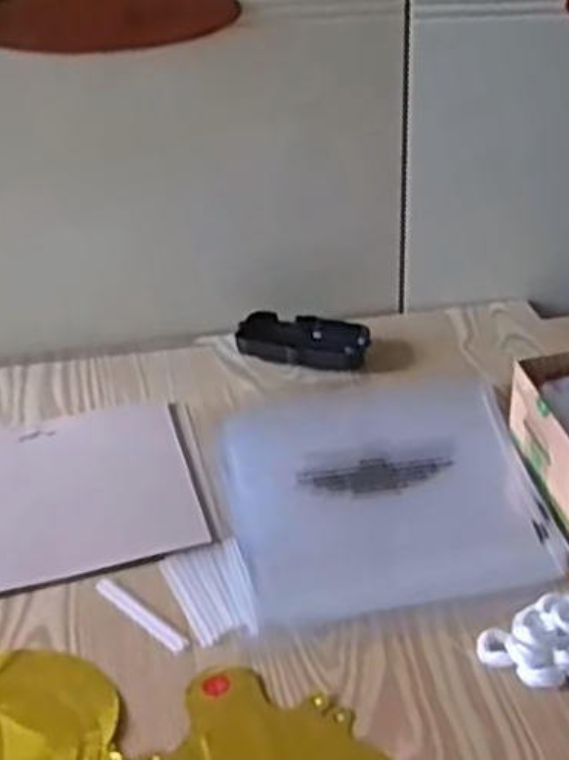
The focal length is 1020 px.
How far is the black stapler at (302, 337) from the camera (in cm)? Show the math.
Edges: (236, 330), (366, 350)
Physical size ~ 11.1 cm
Size in pixels = sqrt((366 - 236)**2 + (350 - 330)**2) = 132 px
Depth = focal length * physical size / size in pixels = 1020 * 11.1 / 132 = 85.8 cm
